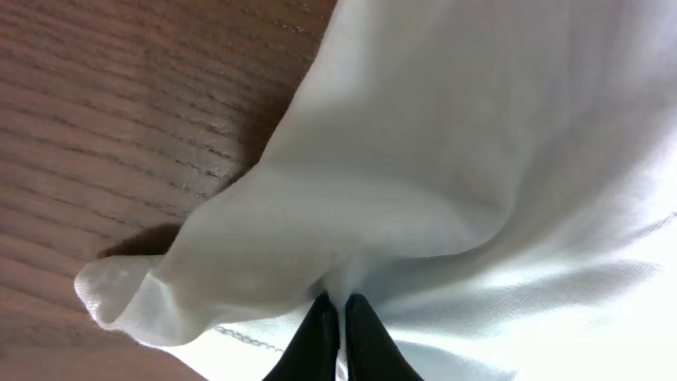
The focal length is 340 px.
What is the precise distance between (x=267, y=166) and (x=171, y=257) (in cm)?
3.6

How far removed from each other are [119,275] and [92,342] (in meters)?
0.027

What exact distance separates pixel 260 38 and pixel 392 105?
33 mm

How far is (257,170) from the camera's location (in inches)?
3.25

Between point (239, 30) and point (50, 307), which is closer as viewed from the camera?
point (239, 30)

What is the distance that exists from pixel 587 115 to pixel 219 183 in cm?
8.8

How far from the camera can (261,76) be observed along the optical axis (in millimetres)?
78

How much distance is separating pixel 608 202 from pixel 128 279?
12.5 centimetres

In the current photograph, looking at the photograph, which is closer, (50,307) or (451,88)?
(451,88)

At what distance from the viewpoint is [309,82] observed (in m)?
0.077

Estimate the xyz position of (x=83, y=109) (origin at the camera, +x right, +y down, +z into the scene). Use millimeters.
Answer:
(-61, -19, 80)

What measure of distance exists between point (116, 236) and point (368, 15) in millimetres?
84

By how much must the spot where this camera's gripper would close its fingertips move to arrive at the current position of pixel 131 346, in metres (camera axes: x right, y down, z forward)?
(-0.061, 0.012, 0.006)

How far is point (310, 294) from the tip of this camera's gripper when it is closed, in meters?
0.011

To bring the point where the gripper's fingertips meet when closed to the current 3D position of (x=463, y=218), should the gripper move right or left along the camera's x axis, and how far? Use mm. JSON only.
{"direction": "right", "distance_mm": 31}

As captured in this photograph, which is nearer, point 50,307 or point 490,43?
point 490,43

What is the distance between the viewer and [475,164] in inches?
3.19

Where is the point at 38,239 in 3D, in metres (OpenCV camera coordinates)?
(-0.081, 0.013, 0.090)

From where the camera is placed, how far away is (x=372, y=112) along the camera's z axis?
7.8cm

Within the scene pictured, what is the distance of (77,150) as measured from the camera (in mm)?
83

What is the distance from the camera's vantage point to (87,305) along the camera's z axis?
9.6cm

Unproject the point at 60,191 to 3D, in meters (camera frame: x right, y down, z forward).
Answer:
(-0.071, 0.000, 0.086)

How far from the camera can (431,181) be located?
82mm

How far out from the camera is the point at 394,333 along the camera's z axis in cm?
9.5
